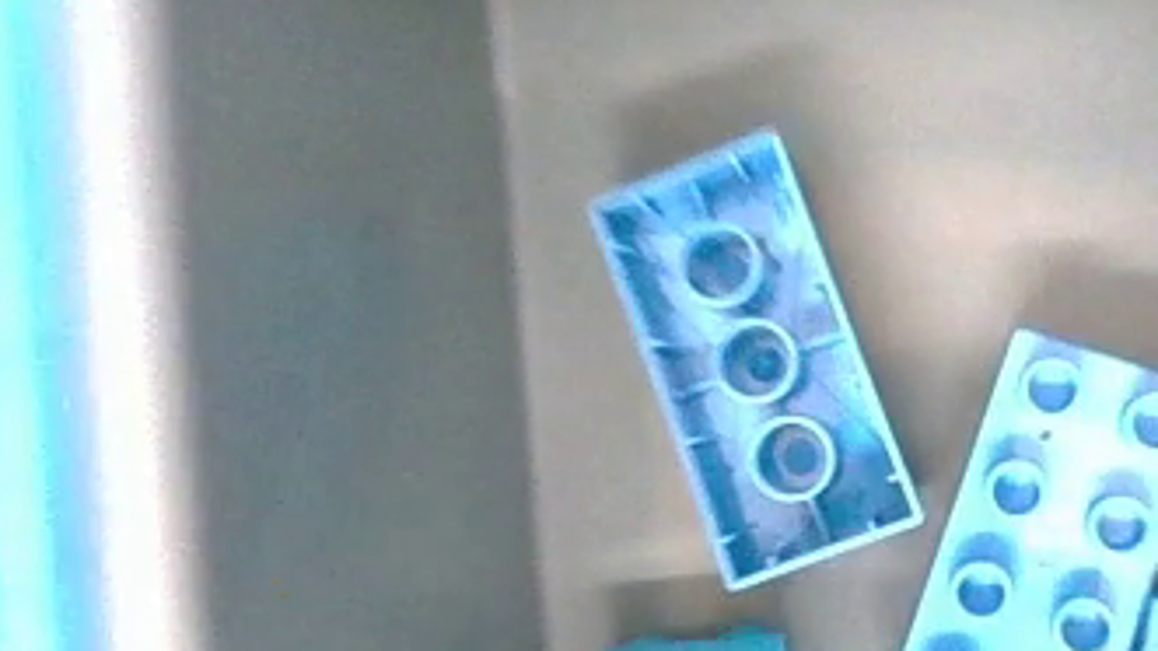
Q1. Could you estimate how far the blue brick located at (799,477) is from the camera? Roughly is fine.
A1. approximately 21 centimeters

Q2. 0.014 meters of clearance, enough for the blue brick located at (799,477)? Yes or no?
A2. no

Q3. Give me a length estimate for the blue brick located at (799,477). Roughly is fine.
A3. approximately 6 centimeters

